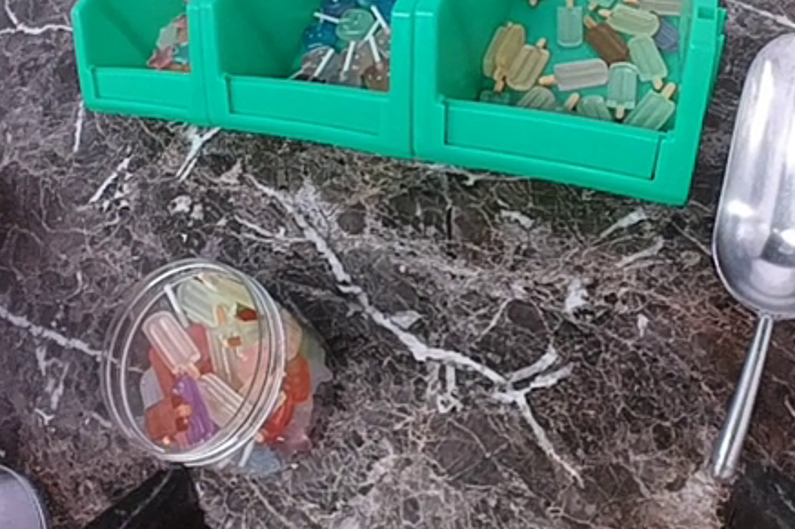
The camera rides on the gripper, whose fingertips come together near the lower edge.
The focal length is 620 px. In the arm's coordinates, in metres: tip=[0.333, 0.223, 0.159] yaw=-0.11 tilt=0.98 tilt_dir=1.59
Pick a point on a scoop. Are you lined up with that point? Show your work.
Scoop: pixel (794, 195)
Spot straight below the gripper: (540, 512)
Gap right in the image ≈ 0.108 m
Gap up in the image ≈ 0.106 m
Image right, in the arm's axes = (cos(yaw), sin(yaw)) = (cos(-0.11), sin(-0.11)) = (0.994, -0.110)
Image up, in the arm's axes = (-sin(yaw), cos(yaw)) = (0.110, 0.994)
Move = gap right × image right + gap up × image up = 0.108 × (0.994, -0.110) + 0.106 × (0.110, 0.994) = (0.119, 0.093) m
Goal = tip + move = (0.333, 0.223) + (0.119, 0.093) = (0.452, 0.316) m
Length of the move = √(0.119² + 0.093²) = 0.151 m
Lined up (within 0.02 m)? 0.151 ≥ 0.02, so no
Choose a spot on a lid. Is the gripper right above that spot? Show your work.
Lid: pixel (0, 519)
Spot straight below the gripper: (540, 512)
Gap right in the image ≈ -0.304 m
Gap up in the image ≈ -0.038 m
Image right, in the arm's axes = (cos(yaw), sin(yaw)) = (cos(-0.11), sin(-0.11)) = (0.994, -0.110)
Image up, in the arm's axes = (-sin(yaw), cos(yaw)) = (0.110, 0.994)
Move = gap right × image right + gap up × image up = -0.304 × (0.994, -0.110) + (-0.038) × (0.110, 0.994) = (-0.306, -0.004) m
Goal = tip + move = (0.333, 0.223) + (-0.306, -0.004) = (0.027, 0.219) m
Length of the move = √((-0.306)² + (-0.004)²) = 0.306 m
Lined up (within 0.02 m)? 0.306 ≥ 0.02, so no
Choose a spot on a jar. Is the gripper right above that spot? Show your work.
Jar: pixel (211, 371)
Spot straight below the gripper: (540, 512)
Gap right in the image ≈ -0.121 m
Gap up in the image ≈ 0.049 m
Image right, in the arm's axes = (cos(yaw), sin(yaw)) = (cos(-0.11), sin(-0.11)) = (0.994, -0.110)
Image up, in the arm's axes = (-sin(yaw), cos(yaw)) = (0.110, 0.994)
Move = gap right × image right + gap up × image up = -0.121 × (0.994, -0.110) + 0.049 × (0.110, 0.994) = (-0.115, 0.062) m
Goal = tip + move = (0.333, 0.223) + (-0.115, 0.062) = (0.218, 0.285) m
Length of the move = √((-0.115)² + 0.062²) = 0.131 m
Lined up (within 0.02 m)? 0.131 ≥ 0.02, so no
